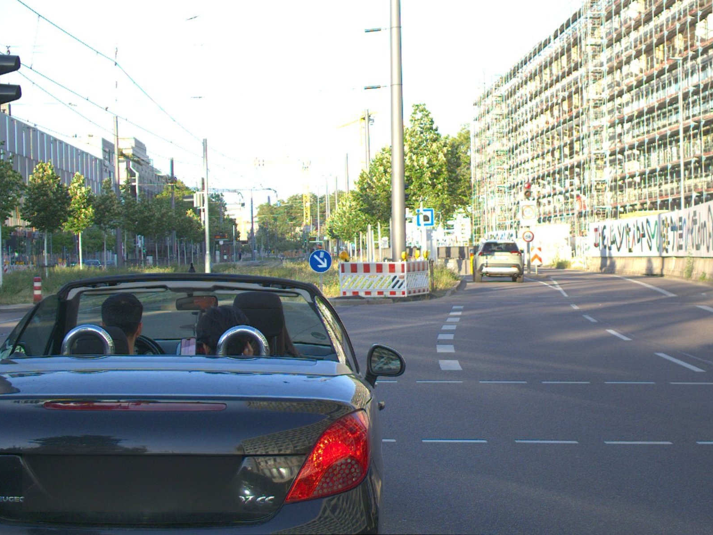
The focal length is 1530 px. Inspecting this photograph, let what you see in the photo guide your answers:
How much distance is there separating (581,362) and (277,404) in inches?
604

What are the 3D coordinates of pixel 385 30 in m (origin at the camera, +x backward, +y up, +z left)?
(-42.26, 6.52, -0.80)

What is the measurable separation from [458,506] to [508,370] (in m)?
9.83

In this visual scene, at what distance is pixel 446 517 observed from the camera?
855cm

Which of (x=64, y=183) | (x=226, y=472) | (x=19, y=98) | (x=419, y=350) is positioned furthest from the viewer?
(x=64, y=183)

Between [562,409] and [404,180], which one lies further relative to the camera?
[404,180]

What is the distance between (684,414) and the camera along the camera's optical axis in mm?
13843

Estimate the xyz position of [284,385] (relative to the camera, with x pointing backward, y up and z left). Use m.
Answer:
(-5.37, -0.41, 0.25)

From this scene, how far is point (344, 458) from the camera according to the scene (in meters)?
5.08

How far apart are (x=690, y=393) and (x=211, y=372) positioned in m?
10.8

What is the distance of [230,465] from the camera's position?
4.94 metres

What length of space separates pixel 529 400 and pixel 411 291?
26796 millimetres

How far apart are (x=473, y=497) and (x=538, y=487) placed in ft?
1.93

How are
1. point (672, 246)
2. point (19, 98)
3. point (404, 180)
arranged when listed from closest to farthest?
1. point (19, 98)
2. point (404, 180)
3. point (672, 246)

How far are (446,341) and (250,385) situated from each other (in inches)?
745

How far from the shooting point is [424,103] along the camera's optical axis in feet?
156

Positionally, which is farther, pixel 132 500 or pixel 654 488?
pixel 654 488

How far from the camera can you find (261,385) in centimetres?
540

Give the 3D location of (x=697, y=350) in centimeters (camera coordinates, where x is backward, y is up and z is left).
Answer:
(-2235, -120, -498)

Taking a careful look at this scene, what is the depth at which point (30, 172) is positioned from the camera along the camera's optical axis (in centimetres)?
5737

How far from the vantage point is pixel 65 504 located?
16.0 ft

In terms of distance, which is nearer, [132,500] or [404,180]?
[132,500]

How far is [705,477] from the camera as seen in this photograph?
32.9ft
